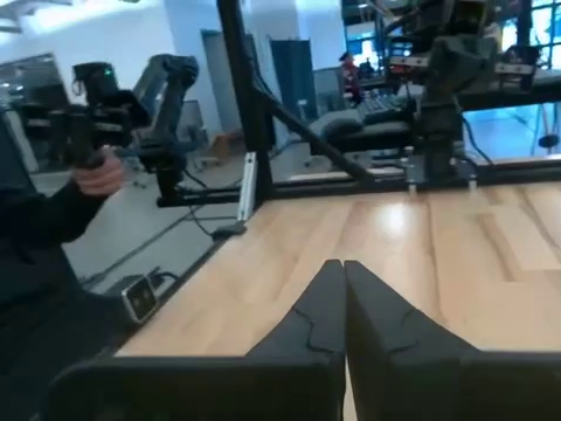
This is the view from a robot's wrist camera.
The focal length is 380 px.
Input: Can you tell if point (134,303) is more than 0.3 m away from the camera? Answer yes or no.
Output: Yes.
